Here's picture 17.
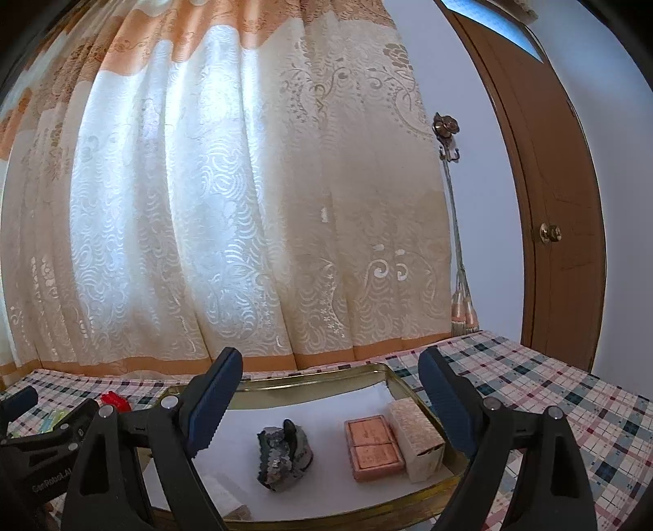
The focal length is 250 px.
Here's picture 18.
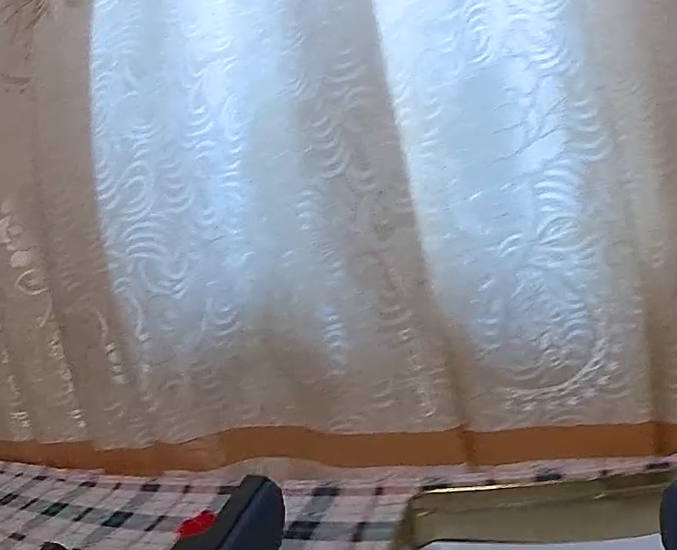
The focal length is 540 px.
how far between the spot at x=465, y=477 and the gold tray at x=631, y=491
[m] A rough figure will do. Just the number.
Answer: 0.15
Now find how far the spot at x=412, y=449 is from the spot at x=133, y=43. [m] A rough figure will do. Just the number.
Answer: 0.41
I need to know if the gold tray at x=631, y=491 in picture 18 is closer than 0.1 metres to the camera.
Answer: No.
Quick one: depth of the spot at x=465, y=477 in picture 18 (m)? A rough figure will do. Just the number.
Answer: 0.37
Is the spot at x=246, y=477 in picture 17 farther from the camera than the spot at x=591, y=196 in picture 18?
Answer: No.
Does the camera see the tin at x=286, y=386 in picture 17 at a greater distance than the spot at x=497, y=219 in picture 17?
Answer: No.
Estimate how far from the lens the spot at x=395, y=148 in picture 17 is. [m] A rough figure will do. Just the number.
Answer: 0.37
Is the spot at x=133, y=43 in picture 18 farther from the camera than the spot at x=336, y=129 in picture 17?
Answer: Yes.
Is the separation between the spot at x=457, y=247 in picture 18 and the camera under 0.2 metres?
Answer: No.
